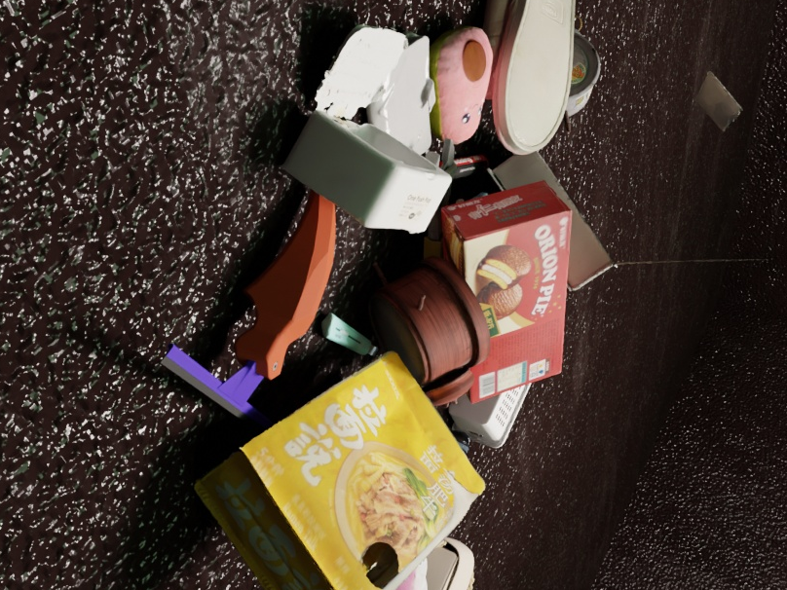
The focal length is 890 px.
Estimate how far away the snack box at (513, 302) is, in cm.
92.5
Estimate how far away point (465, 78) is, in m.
0.830
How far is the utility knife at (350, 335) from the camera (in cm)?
85.7
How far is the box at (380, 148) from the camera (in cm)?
70.0
